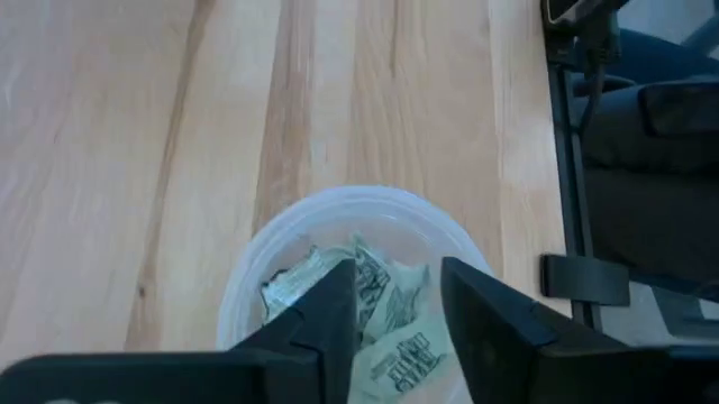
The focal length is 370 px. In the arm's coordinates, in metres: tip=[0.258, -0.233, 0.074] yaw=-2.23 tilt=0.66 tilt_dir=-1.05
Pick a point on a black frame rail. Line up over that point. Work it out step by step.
Black frame rail: at (573, 136)
Going straight down, the gripper lands at: (340, 281)
Error right in the image ≈ 0.157 m
Error up in the image ≈ 0.095 m
Image right, in the arm's axes = (cos(yaw), sin(yaw)) = (cos(-2.23), sin(-2.23)) = (-0.612, -0.790)
Image up, in the arm's axes = (-sin(yaw), cos(yaw)) = (0.790, -0.612)
Move = error right × image right + error up × image up = 0.157 × (-0.612, -0.790) + 0.095 × (0.790, -0.612) = (-0.021, -0.182) m
New position = tip + move = (0.258, -0.233) + (-0.021, -0.182) = (0.237, -0.415) m
Distance to move = √((-0.021)² + (-0.182)²) = 0.183 m
Lined up before moving (within 0.02 m)? 0.183 ≥ 0.02, so no
